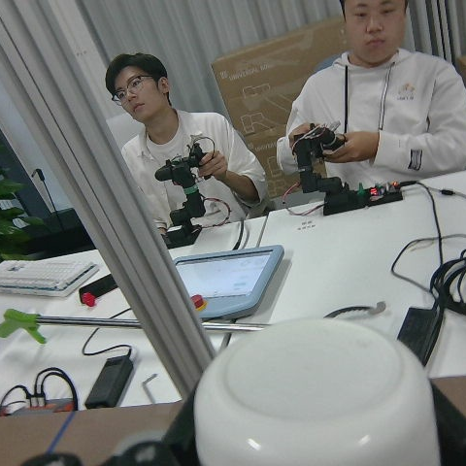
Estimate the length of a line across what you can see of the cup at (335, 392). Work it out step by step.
Real size ≈ 6.5 cm
Edges: (196, 392), (431, 392)
Apparent size = 431 − 196 = 235 px
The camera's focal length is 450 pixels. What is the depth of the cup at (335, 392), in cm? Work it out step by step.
Distance = focal length × real size ÷ apparent size = 450 × 6.5 ÷ 235 = 12.4 cm
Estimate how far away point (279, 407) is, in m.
0.115
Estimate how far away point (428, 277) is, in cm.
82.7
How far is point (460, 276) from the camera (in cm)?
78.7
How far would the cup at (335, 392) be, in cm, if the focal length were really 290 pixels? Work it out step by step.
Distance = focal length × real size ÷ apparent size = 290 × 6.5 ÷ 235 = 8.0 cm
